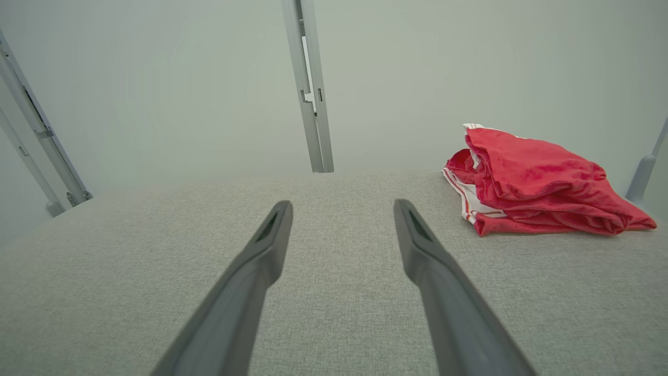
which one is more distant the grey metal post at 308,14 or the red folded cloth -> Farther: the grey metal post
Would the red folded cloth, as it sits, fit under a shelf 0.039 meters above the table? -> nope
